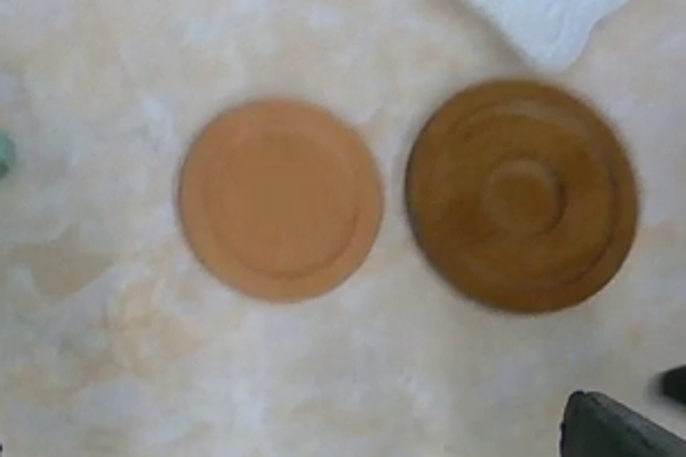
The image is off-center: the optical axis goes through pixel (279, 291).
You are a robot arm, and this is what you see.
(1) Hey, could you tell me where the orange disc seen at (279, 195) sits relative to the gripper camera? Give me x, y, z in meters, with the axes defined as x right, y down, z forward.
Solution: (0.000, -0.042, 0.428)
